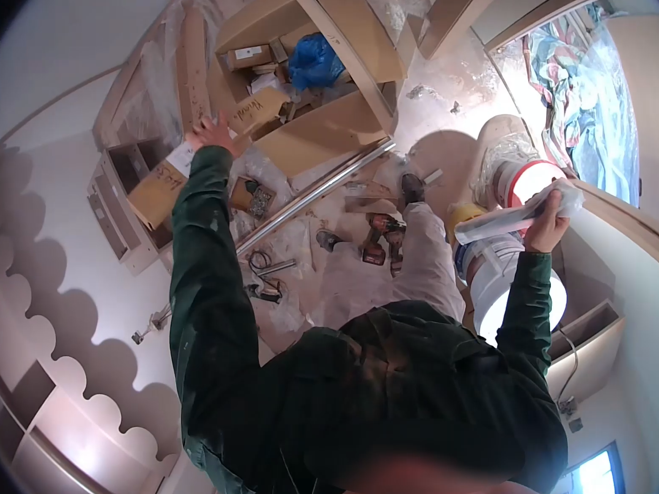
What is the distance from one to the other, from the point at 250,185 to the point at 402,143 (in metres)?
0.772

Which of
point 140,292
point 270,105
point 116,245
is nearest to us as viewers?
point 270,105

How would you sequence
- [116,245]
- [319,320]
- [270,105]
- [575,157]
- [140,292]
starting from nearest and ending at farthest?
1. [270,105]
2. [319,320]
3. [575,157]
4. [116,245]
5. [140,292]

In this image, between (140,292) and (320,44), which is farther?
(140,292)

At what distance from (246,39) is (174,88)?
49.2cm

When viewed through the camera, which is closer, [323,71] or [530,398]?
[530,398]

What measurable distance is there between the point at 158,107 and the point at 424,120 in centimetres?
142.1

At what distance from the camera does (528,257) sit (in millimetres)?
346

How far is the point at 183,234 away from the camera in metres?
0.342

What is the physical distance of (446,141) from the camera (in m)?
1.012

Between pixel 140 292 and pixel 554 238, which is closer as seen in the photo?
pixel 554 238

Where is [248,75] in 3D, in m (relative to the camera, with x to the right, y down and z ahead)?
(-0.395, -0.813, 0.995)

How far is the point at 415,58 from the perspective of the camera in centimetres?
85.0

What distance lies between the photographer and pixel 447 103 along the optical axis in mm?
918

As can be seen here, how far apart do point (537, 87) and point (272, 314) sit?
6.311 ft

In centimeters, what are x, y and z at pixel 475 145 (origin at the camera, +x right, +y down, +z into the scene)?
(64.9, -45.9, 97.2)

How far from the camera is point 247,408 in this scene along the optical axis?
0.701ft

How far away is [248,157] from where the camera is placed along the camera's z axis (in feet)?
3.929

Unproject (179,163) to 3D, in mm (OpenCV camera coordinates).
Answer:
(-292, -160, 426)

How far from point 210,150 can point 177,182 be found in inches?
3.38

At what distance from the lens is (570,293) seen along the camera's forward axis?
1.057 meters

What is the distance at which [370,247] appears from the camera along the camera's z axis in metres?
1.273

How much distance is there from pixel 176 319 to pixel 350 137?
89.2cm
